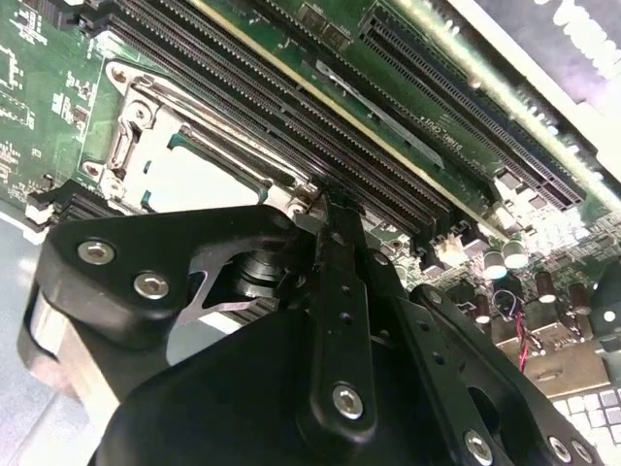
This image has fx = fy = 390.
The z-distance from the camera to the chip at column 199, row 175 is 6.0 inches.
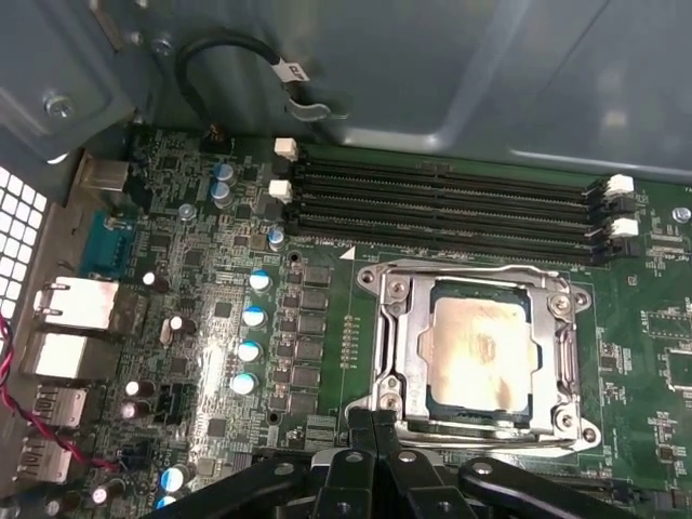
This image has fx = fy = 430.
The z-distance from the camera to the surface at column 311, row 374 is 6.5 inches.
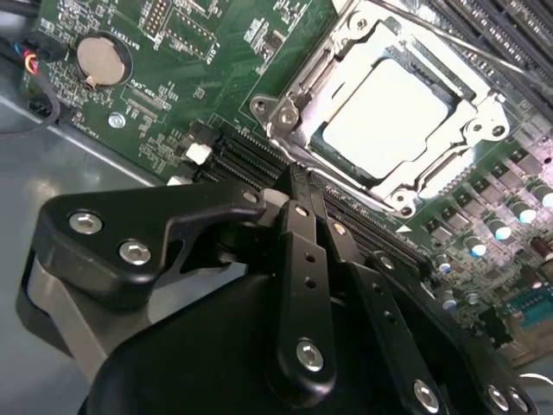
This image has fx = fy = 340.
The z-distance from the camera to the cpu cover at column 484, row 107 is 5.8 inches.
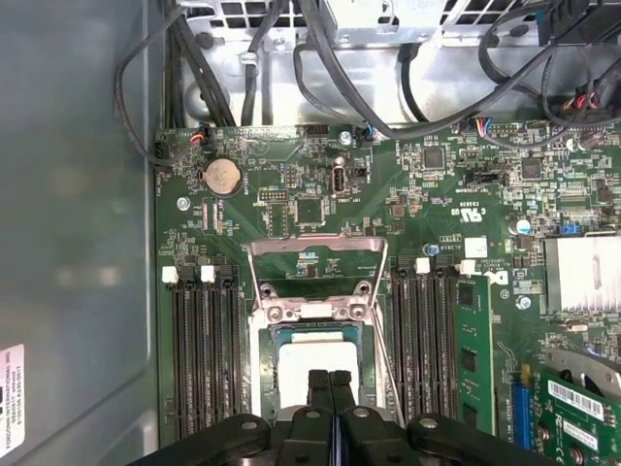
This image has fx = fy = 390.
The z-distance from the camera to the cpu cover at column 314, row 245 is 8.7 inches.
